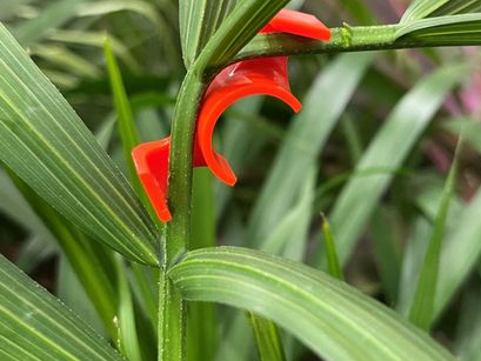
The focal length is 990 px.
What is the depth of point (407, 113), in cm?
28.3
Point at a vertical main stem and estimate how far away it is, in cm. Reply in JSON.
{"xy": [172, 252], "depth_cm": 14.1}
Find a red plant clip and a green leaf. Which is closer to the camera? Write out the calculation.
Red plant clip: pixel (221, 101), depth ≈ 13.5 cm
Green leaf: pixel (387, 156), depth ≈ 27.3 cm
Depths: 13.5 < 27.3
Closer: red plant clip
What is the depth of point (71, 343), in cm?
13.6
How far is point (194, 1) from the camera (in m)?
0.133
